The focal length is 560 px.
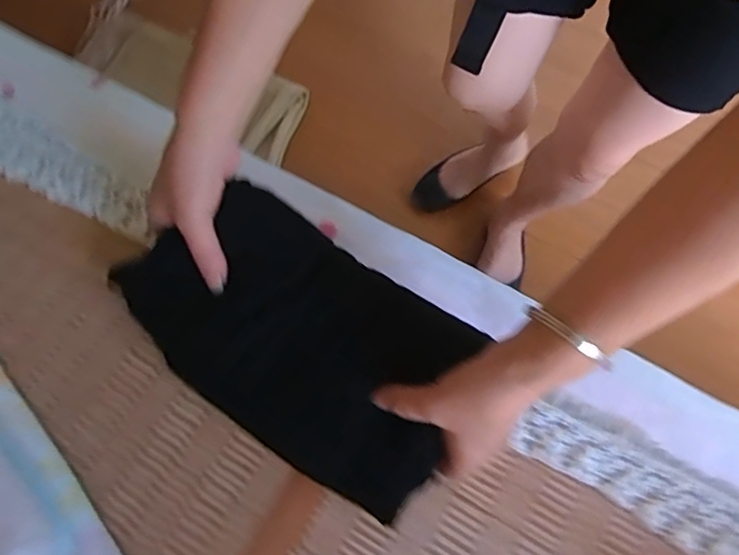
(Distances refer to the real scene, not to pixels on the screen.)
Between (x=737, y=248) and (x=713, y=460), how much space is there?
244 mm

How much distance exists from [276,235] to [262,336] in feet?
0.257

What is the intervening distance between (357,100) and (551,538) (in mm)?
642

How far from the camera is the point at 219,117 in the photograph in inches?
15.26

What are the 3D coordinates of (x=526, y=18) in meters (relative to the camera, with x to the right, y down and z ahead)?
(0.153, -0.253, 0.541)

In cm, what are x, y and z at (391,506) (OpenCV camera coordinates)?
(1.6, 15.4, 38.2)

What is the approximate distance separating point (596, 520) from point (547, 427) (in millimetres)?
73

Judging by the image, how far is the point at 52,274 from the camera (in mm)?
492

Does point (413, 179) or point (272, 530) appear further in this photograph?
point (413, 179)

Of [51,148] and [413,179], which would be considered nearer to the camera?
[51,148]

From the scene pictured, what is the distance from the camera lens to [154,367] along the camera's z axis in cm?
44.9

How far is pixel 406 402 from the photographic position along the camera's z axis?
37.0cm

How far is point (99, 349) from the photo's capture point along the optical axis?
0.460 m

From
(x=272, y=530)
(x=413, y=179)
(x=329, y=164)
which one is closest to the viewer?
(x=272, y=530)

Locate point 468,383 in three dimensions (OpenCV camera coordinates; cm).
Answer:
(6.1, 6.5, 34.2)

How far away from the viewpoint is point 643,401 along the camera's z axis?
450mm

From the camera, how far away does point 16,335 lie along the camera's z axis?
46.9 centimetres

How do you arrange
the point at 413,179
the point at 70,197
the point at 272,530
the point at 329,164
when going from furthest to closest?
the point at 413,179
the point at 329,164
the point at 70,197
the point at 272,530

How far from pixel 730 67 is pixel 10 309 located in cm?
65.8

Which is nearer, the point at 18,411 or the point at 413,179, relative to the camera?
the point at 18,411

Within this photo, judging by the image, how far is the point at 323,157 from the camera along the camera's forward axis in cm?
85.6

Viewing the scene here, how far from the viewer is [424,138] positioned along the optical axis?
0.937 m

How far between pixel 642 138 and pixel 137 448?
545mm
